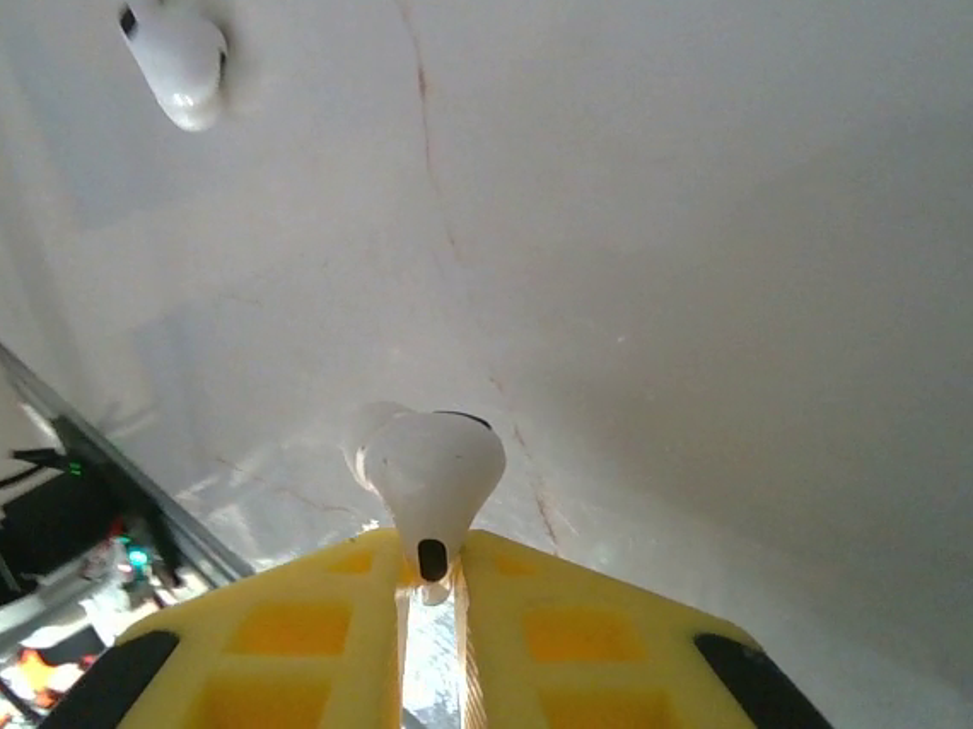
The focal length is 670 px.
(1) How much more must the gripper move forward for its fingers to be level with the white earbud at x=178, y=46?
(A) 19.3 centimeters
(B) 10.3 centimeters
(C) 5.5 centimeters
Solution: (C)
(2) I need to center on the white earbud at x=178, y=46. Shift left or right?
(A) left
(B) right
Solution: (A)
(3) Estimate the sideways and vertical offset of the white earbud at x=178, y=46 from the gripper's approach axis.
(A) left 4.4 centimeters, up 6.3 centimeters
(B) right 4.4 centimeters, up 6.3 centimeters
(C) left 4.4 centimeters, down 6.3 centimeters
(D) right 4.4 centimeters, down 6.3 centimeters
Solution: (A)
